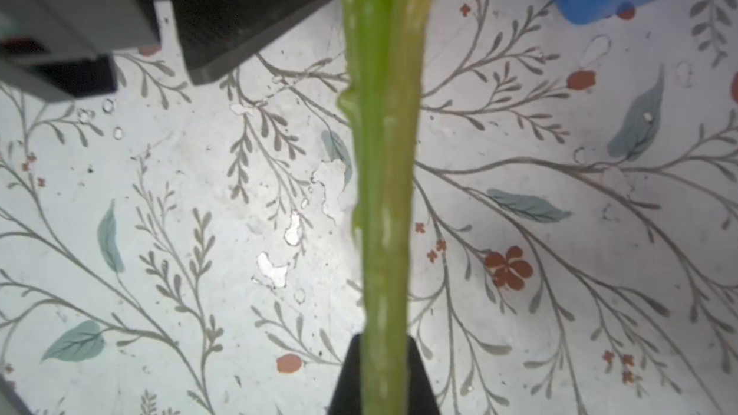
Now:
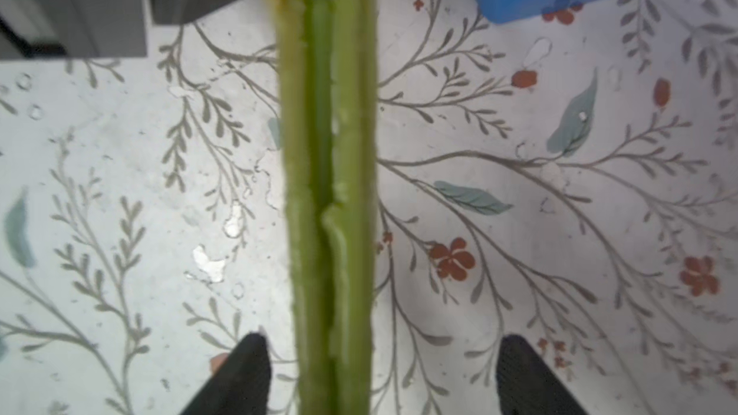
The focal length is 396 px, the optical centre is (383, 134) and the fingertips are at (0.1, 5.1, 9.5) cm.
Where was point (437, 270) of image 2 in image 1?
[493, 279]
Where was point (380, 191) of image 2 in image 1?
[432, 200]
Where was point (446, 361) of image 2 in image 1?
[505, 370]
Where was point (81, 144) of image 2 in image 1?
[157, 161]
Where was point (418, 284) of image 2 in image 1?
[473, 292]
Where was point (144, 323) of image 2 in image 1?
[217, 324]
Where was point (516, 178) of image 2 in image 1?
[575, 184]
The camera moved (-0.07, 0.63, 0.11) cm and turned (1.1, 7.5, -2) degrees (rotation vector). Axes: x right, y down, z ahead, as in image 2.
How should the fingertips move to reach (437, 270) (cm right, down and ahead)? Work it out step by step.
Same point in image 1: (493, 279)
Lens distortion: small
With the camera's turn undone = (493, 279) rotated by (-1.1, -7.5, 2) degrees = (434, 287)
Disparity in y = 287 - 270 = 17 px
Pixels from centre = 287 - 134 = 153 px
Depth = (focal length * move down - pixels from centre * move ahead) / disparity = (396 * 0.63 - 153 * 0.11) / 17 = (249.48 - 16.83) / 17 = 232.65 / 17 = 13.7 cm
Right of the camera ≈ 1.9 cm
Down from the camera ≈ 4.4 cm
From the fingertips = (right, down, depth) - fingertips = (1.9, 4.4, 13.7) - (0.1, 5.1, 9.5) = (1.8, -0.7, 4.2) cm
If I closed now, would that point be between the fingertips? no
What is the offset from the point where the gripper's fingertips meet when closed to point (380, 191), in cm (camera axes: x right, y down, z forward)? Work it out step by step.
Same point in image 1: (432, 200)
Lens distortion: small
With the camera's turn undone = (432, 200) rotated by (-1.1, -7.5, 2) degrees = (378, 208)
Disparity in y = 208 - 191 = 17 px
Pixels from centre = 208 - 134 = 74 px
Depth = (focal length * move down - pixels from centre * move ahead) / disparity = (396 * 0.63 - 74 * 0.11) / 17 = (249.48 - 8.14) / 17 = 241.34 / 17 = 14.2 cm
Right of the camera = (x - centre x) * depth / focal length = (380 - 383) * 14.2 / 396 = -0.1 cm
Down from the camera = (y - centre y) * depth / focal length = (191 - 134) * 14.2 / 396 = 2.0 cm
From the fingertips = (right, down, depth) - fingertips = (-0.1, 2.0, 14.2) - (0.1, 5.1, 9.5) = (-0.2, -3.1, 4.7) cm
If I closed now, would that point be between the fingertips? no
